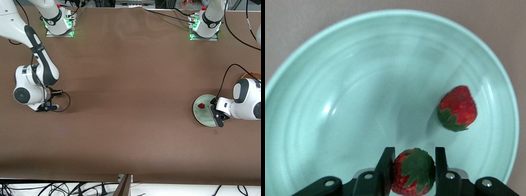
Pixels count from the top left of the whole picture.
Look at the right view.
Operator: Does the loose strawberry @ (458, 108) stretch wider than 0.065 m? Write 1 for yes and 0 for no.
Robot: 0
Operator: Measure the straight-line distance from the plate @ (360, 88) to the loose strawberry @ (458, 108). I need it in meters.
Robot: 0.08 m.
